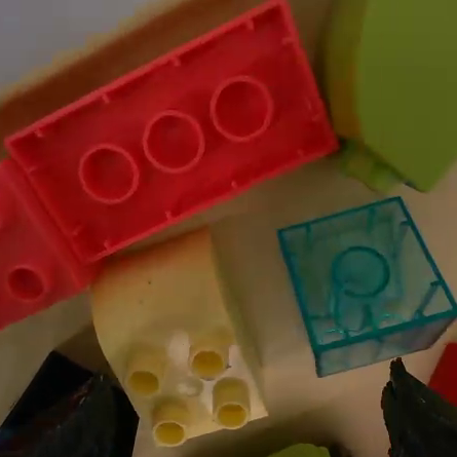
Let's figure out how wide the pale yellow block seen at x=177, y=329 is. I need it in millimeters.
=> About 33 millimeters
Compute the norm of the vector from the pale yellow block seen at x=177, y=329 to the long red block seen at x=174, y=139. I need it in millimeters.
=> About 45 millimeters
What's your best estimate of how long the pale yellow block seen at x=177, y=329 is? I need it in millimeters.
=> About 50 millimeters
Work out how far the pale yellow block seen at x=177, y=329 is from the camera's viewpoint. I need it in millimeters.
=> About 98 millimeters
